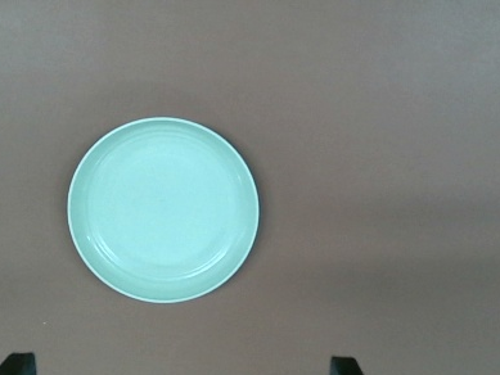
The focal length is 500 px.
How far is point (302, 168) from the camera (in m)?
0.536
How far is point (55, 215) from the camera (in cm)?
54.2
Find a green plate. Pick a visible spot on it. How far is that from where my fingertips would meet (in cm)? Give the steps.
Where the fingertips would meet: at (187, 367), depth ~ 16.4 cm
Green plate: at (162, 211), depth ~ 53.7 cm
Ahead = object depth - fingertip depth = 53.7 - 16.4 = 37.3 cm
Right of the fingertips ~ -5.1 cm
Down from the fingertips ~ -3.4 cm
Straight-line distance = sqrt(ahead**2 + right**2 + down**2) = sqrt(37.3**2 + (-5.1)**2 + (-3.4)**2) = 37.8 cm
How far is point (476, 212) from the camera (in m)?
0.548
